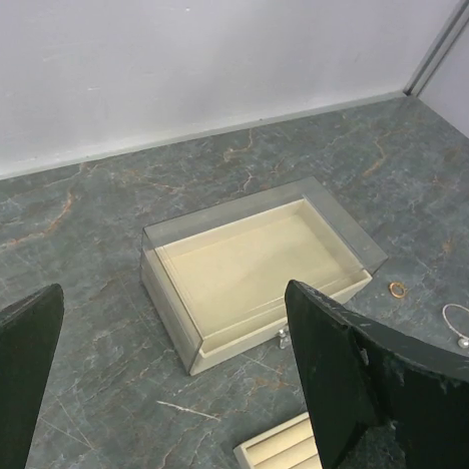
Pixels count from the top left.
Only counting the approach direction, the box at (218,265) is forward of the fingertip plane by 196 mm.
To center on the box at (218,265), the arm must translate right.
